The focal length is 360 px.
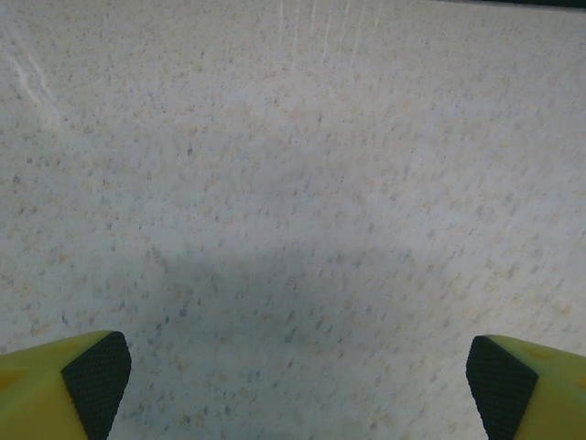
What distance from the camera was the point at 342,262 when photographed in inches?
7.67

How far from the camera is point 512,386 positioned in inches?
2.95

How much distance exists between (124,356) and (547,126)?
316 millimetres

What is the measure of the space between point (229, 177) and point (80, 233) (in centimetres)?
8.9

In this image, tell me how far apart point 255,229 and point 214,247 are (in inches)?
0.98

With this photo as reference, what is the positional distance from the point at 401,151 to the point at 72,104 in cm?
23.6

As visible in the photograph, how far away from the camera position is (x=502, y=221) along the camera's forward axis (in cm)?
21.7

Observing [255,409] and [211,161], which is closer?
[255,409]

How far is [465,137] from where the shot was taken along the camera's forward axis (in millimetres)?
257

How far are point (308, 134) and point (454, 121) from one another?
11.3 cm

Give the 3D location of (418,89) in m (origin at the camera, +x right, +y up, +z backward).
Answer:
(0.102, 0.105, -0.286)

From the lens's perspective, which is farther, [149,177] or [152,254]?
[149,177]

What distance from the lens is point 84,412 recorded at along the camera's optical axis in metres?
0.075

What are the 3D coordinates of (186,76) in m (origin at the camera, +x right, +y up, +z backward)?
(-0.084, 0.112, -0.278)

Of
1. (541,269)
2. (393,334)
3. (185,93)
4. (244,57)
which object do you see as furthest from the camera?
(244,57)

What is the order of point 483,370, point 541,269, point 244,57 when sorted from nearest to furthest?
point 483,370 → point 541,269 → point 244,57

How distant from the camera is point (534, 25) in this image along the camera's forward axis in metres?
0.357

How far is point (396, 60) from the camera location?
30.7cm

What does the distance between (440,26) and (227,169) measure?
0.271 metres

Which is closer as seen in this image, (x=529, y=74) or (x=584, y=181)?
(x=584, y=181)

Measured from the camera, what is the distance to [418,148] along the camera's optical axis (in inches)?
9.77

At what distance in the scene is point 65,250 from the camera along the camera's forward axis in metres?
0.189

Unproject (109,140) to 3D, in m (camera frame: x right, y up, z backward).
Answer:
(-0.122, 0.052, -0.235)
